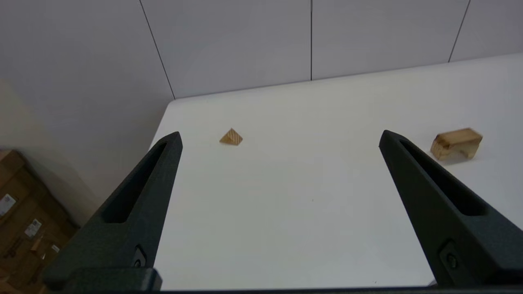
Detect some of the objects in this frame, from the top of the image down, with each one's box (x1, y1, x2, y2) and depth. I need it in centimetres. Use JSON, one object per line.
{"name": "wooden triangle block", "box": [219, 128, 243, 146], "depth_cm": 56.8}
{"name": "wooden arch block", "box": [431, 128, 483, 160], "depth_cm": 43.6}
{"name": "brown cardboard box", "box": [0, 150, 25, 187], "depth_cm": 88.8}
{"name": "brown cardboard box", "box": [0, 168, 36, 225], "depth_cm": 88.8}
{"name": "brown cardboard box", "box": [0, 184, 46, 254], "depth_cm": 89.6}
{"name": "brown cardboard box", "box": [0, 207, 51, 274], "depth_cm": 90.3}

